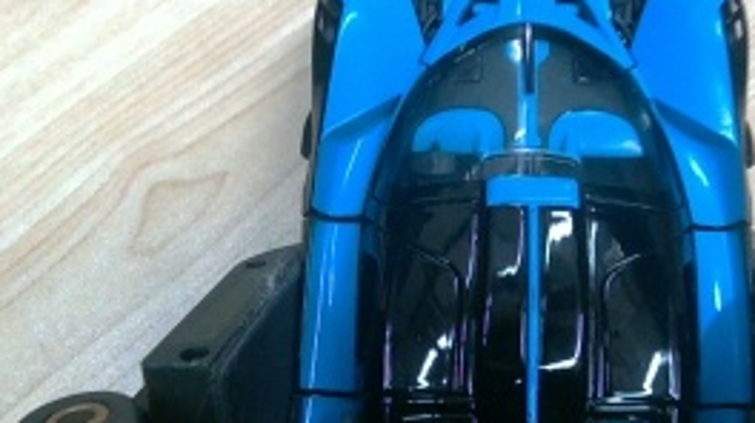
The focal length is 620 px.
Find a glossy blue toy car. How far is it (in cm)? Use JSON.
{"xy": [524, 415], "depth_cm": 7.4}
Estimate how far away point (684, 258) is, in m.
0.081
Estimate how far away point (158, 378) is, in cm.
6.3
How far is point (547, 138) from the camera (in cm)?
8.1
